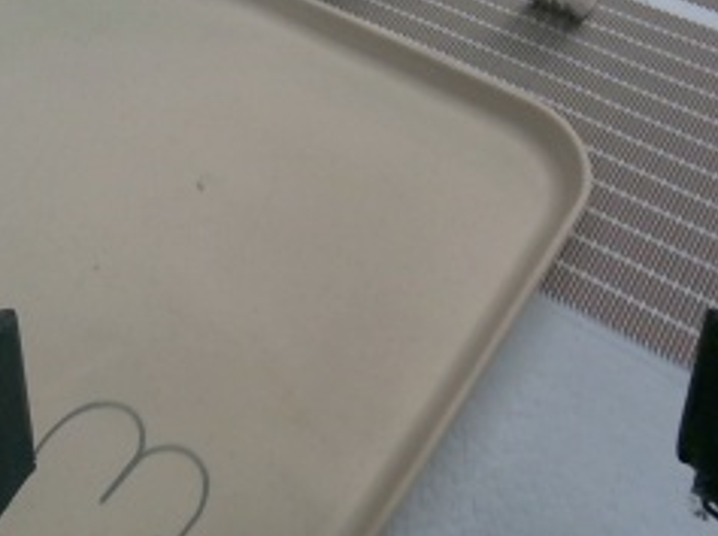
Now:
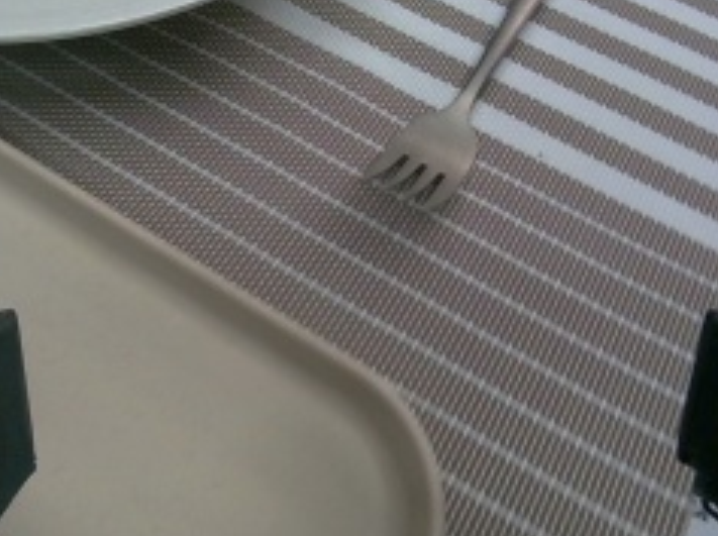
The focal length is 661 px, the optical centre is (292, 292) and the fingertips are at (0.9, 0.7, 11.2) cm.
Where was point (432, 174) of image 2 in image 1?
[564, 12]
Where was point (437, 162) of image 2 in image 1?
[568, 5]
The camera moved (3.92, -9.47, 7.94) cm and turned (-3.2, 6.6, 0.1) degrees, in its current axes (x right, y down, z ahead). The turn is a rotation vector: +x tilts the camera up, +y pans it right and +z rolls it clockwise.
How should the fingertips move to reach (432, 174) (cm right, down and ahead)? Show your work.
Match in image 1: (564, 12)
Lens distortion: small
Corrected for the turn = (564, 12) rotated by (3.2, -6.6, -0.1) degrees = (484, -21)
Shift in y = -21 − 174 = -195 px
Pixels from centre = -21 − 292 = -313 px
Depth = (focal length × move down − pixels from centre × move ahead) / shift = (661 × (-9.47) − (-313) × 7.94) / (-195) = (-6259.67 − (-2485.22)) / (-195) = -3774.45 / (-195) = 19.4 cm
Right of the camera = (x − centre x) × depth / focal length = (432 − 292) × 19.4 / 661 = 4.1 cm
Down from the camera = (y − centre y) × depth / focal length = (174 − 292) × 19.4 / 661 = -3.5 cm
Offset = (right, down, depth) − fingertips = (4.1, -3.5, 19.4) − (0.9, 0.7, 11.2) = (3.2, -4.2, 8.2) cm
Between the fingers? no
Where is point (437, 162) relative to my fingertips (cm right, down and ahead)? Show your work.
Match in image 1: (568, 5)
Lens distortion: small
Corrected for the turn = (568, 5) rotated by (3.2, -6.6, -0.1) degrees = (488, -28)
Shift in y = -28 − 162 = -190 px
Pixels from centre = -28 − 292 = -320 px
Depth = (focal length × move down − pixels from centre × move ahead) / shift = (661 × (-9.47) − (-320) × 7.94) / (-190) = (-6259.67 − (-2540.8)) / (-190) = -3718.87 / (-190) = 19.6 cm
Right of the camera = (x − centre x) × depth / focal length = (437 − 292) × 19.6 / 661 = 4.3 cm
Down from the camera = (y − centre y) × depth / focal length = (162 − 292) × 19.6 / 661 = -3.9 cm
Offset = (right, down, depth) − fingertips = (4.3, -3.9, 19.6) − (0.9, 0.7, 11.2) = (3.4, -4.6, 8.4) cm
Between the fingers? no
